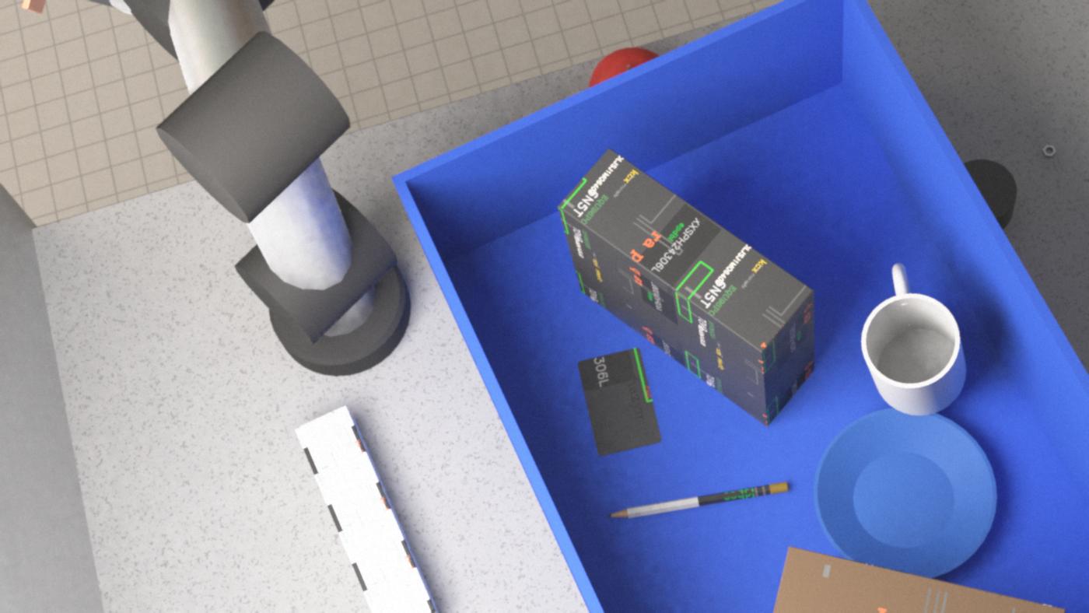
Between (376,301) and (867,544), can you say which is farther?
(376,301)

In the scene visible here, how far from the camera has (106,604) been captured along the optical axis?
1724 millimetres

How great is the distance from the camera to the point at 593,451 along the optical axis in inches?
67.69

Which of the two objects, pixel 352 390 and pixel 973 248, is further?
pixel 352 390

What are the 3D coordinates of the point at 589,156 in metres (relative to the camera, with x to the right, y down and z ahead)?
(0.037, -0.125, 1.741)

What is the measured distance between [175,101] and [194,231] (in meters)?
0.98

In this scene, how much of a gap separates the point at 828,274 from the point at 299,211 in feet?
1.59

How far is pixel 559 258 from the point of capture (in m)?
1.79

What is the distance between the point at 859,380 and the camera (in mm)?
1715

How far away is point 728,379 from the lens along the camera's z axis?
1672 millimetres

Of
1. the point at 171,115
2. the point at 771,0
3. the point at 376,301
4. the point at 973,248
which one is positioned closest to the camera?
the point at 171,115

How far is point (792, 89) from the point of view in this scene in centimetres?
179.0

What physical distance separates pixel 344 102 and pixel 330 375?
104.3 cm

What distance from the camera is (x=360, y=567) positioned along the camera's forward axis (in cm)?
167.0

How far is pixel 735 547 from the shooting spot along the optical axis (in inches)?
65.92

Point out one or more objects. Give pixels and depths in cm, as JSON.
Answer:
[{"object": "plate", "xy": [905, 492], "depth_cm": 167.0}, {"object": "mug", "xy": [914, 351], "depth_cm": 168.3}]

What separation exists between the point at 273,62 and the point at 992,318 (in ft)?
2.08

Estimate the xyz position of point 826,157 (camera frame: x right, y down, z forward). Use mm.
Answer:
(242, -128, 1793)
